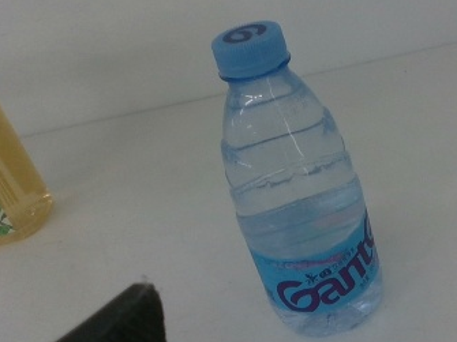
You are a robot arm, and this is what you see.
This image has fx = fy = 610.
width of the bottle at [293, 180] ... 6.0cm.
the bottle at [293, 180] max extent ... 16.1cm.
